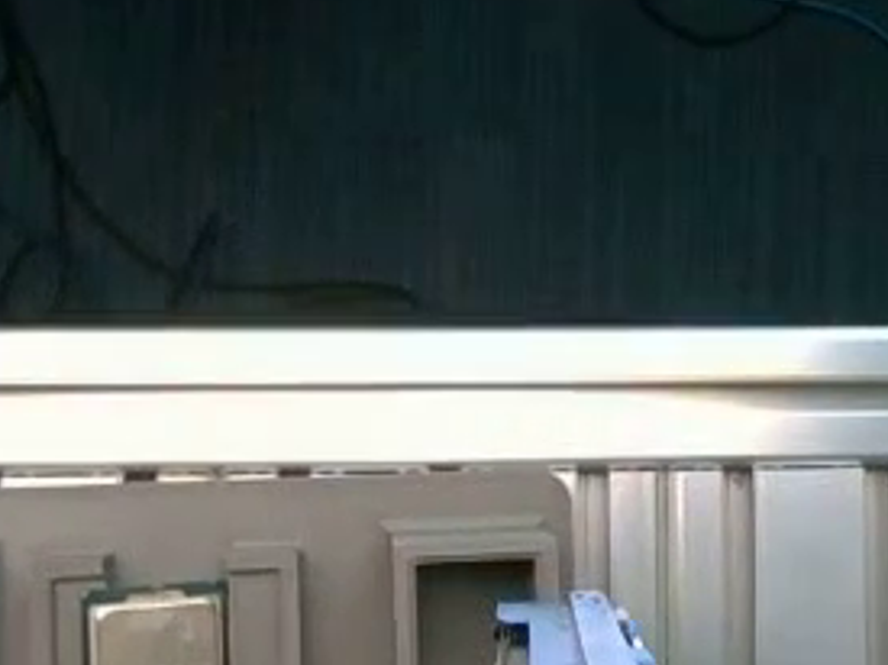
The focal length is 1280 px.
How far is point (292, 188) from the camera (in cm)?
115.0
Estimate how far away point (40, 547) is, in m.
0.32
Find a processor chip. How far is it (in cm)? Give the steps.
Location: (156, 637)
Opposite edges: (90, 664), (225, 661)
Apparent span = sqrt((225 - 90)**2 + (664 - 661)**2) = 135 px
True span ~ 3.3 cm
Depth = focal length * true span / apparent span = 1280 * 3.3 / 135 = 31.3 cm
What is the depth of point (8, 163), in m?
1.13
